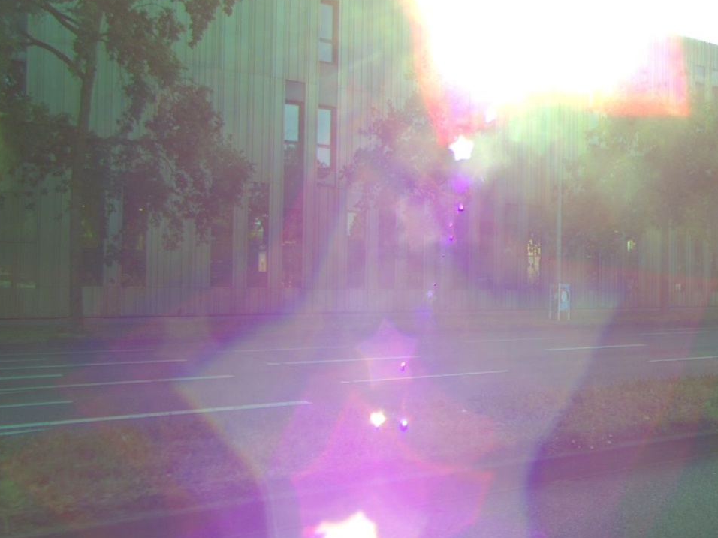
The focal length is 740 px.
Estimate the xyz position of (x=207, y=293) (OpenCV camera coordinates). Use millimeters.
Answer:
(-5197, 829, 26562)

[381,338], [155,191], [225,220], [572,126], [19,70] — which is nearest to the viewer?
[381,338]

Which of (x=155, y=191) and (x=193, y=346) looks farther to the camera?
(x=155, y=191)

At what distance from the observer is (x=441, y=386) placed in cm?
860

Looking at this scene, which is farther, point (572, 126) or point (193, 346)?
point (572, 126)

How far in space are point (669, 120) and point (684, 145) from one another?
5.67 feet

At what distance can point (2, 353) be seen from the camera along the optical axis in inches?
567

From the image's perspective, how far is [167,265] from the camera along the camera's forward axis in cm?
2595

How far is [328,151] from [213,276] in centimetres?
636

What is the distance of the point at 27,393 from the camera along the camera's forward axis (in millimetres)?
8810

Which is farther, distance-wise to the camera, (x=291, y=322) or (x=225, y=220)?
(x=225, y=220)

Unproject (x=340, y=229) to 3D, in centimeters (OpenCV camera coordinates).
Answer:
(-63, -143, 2866)

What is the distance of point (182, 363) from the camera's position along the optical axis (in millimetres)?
12004

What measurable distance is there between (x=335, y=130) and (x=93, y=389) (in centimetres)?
2071

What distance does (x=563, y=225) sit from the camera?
2675 cm

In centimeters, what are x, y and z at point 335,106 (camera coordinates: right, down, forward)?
(-85, -602, 2862)

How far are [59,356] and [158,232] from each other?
12.6 metres

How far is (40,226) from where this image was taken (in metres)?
24.4

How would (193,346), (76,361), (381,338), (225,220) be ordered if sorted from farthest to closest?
(225,220), (381,338), (193,346), (76,361)

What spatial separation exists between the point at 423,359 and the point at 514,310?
52.1 ft

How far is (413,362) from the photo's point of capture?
11.5m

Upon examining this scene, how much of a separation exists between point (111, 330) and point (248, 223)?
9908mm

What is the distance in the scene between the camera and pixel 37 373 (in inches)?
434
